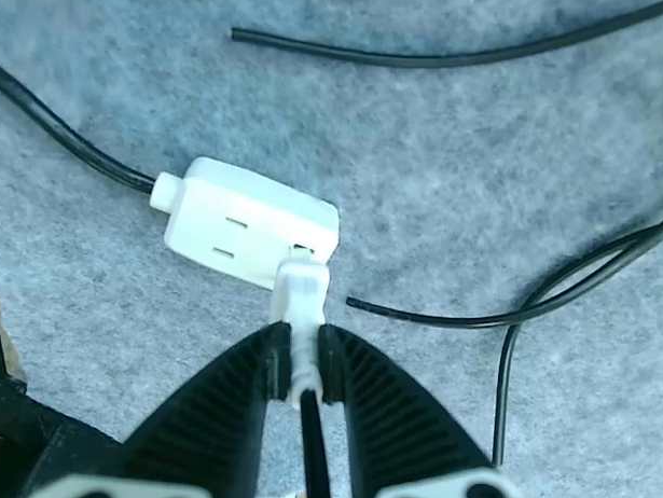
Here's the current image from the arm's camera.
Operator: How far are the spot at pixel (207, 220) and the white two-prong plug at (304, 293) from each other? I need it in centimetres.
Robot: Somewhere around 3.6 cm.
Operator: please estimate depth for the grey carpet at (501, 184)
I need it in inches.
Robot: I'd estimate 5.9 in.
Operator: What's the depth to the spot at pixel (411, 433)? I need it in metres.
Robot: I'd estimate 0.089 m.
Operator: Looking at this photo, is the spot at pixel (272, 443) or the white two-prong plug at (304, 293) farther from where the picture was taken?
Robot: The spot at pixel (272, 443) is the farther one.
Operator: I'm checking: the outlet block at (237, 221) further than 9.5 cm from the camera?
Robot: yes
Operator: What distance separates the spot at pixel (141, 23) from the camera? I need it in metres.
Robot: It's roughly 0.128 m from the lens.
